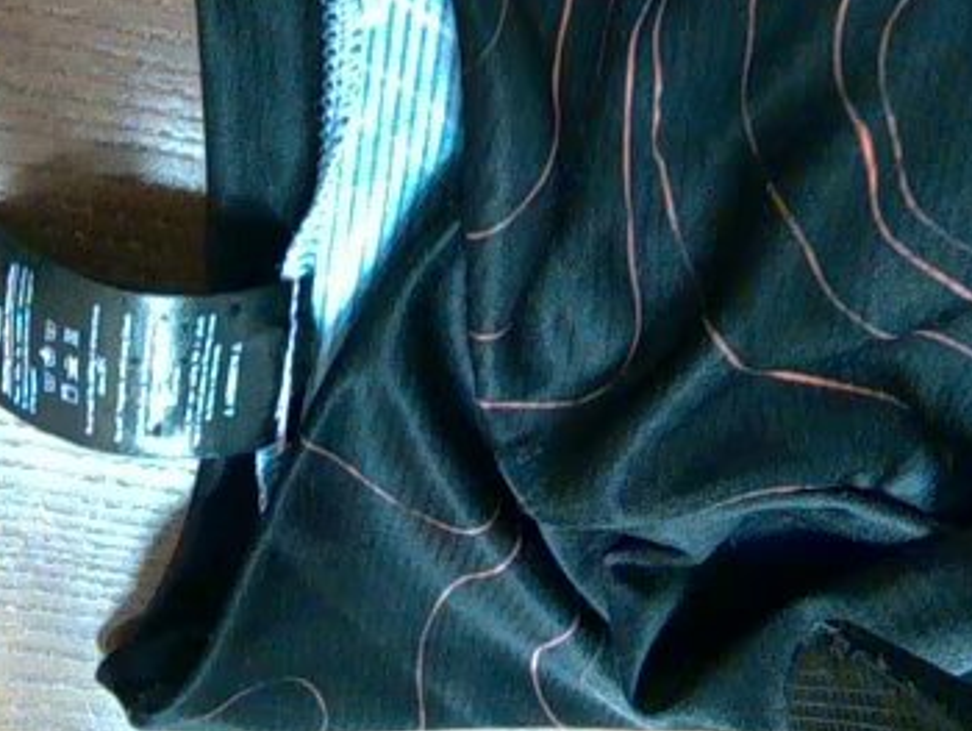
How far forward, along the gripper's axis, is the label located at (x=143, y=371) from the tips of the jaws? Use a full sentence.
The label located at (x=143, y=371) lies ahead of the gripper tips, along the gripper axis, by 4.3 centimeters.
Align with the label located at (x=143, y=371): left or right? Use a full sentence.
Relative to the end effector, the label located at (x=143, y=371) falls on the left.
